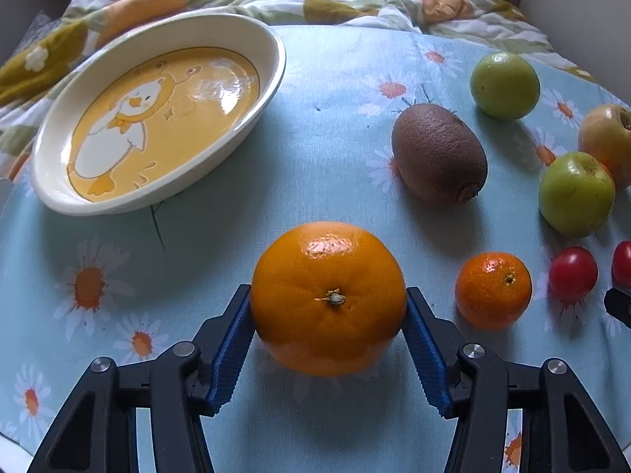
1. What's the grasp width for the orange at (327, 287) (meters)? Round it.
Around 0.05 meters, I'd say.
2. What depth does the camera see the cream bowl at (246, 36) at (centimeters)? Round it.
It's roughly 20 centimeters from the lens.
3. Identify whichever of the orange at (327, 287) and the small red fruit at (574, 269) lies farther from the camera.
It would be the small red fruit.
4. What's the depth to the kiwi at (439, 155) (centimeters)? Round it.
14 centimeters, roughly.
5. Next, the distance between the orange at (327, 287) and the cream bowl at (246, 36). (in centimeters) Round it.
I'd say 21 centimeters.
